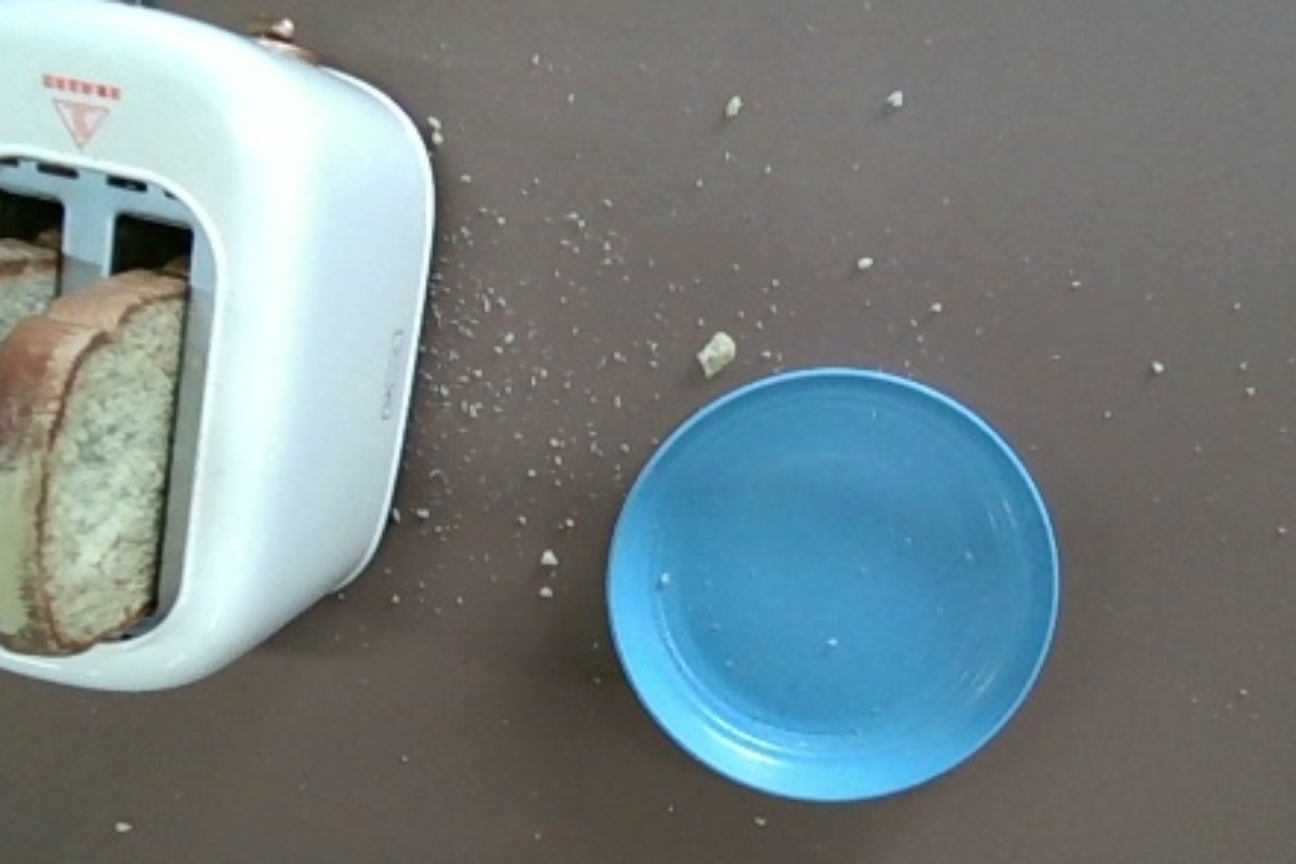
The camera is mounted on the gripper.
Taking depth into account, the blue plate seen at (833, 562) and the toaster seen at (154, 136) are 319 mm apart.
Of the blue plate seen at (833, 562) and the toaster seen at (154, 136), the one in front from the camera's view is the toaster.
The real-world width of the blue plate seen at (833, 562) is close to 196 mm.
